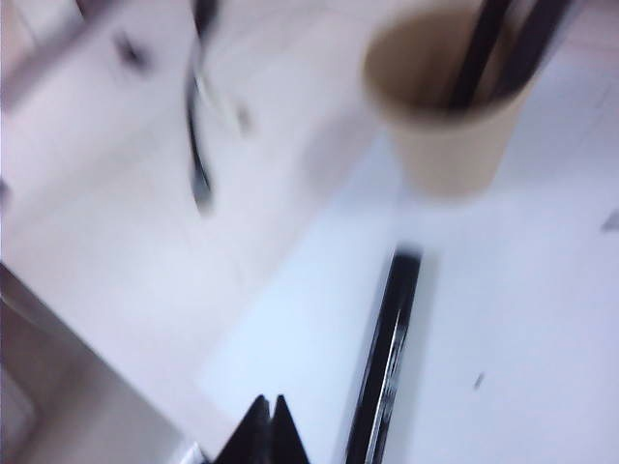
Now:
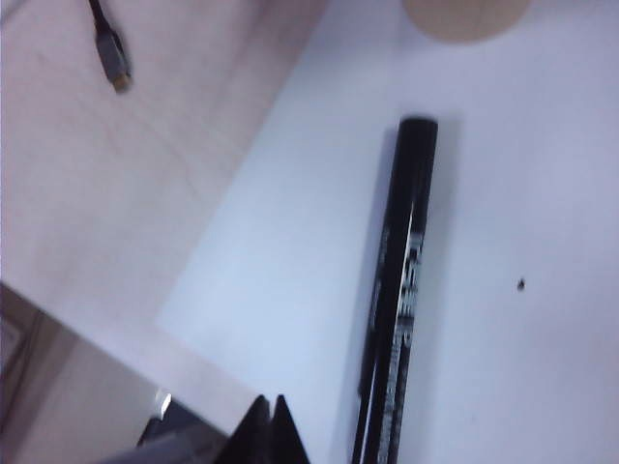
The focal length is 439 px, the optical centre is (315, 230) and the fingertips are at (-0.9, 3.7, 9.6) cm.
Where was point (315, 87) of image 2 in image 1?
[338, 221]
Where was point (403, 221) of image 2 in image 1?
[391, 320]
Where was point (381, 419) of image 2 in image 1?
[363, 463]
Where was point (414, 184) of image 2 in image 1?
[402, 293]
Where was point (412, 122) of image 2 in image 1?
[401, 258]
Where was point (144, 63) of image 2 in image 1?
[224, 197]
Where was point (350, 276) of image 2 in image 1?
[349, 360]
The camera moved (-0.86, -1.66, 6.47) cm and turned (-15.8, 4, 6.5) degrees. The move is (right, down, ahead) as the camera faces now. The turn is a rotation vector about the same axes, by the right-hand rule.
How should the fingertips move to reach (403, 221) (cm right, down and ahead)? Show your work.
In image 1: (391, 320)
Lens distortion: small
With the camera's turn undone = (391, 320) rotated by (15.8, -4, -6.5) degrees = (361, 190)
Disparity in x = 361 − 403 = -42 px
Pixels from centre = 361 − 315 = 46 px
Depth = (focal length × move right − pixels from centre × move ahead) / disparity = (439 × (-0.86) − 46 × 6.47) / (-42) = (-377.54 − 297.62) / (-42) = -675.16 / (-42) = 16.1 cm
Right of the camera = (x − centre x) × depth / focal length = (403 − 315) × 16.1 / 439 = 3.2 cm
Down from the camera = (y − centre y) × depth / focal length = (221 − 230) × 16.1 / 439 = -0.3 cm
Offset = (right, down, depth) − fingertips = (3.2, -0.3, 16.1) − (-0.9, 3.7, 9.6) = (4.1, -4.0, 6.5) cm
Is that point where the fingertips would close? no
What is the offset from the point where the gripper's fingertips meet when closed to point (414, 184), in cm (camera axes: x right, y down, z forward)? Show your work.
In image 1: (402, 293)
Lens distortion: small
With the camera's turn undone = (402, 293) rotated by (15.8, -4, -6.5) degrees = (370, 163)
Disparity in x = 370 − 414 = -44 px
Pixels from centre = 370 − 315 = 55 px
Depth = (focal length × move right − pixels from centre × move ahead) / disparity = (439 × (-0.86) − 55 × 6.47) / (-44) = (-377.54 − 355.85) / (-44) = -733.39 / (-44) = 16.7 cm
Right of the camera = (x − centre x) × depth / focal length = (414 − 315) × 16.7 / 439 = 3.8 cm
Down from the camera = (y − centre y) × depth / focal length = (184 − 230) × 16.7 / 439 = -1.7 cm
Offset = (right, down, depth) − fingertips = (3.8, -1.7, 16.7) − (-0.9, 3.7, 9.6) = (4.7, -5.4, 7.1) cm
Is that point where the fingertips would close? no
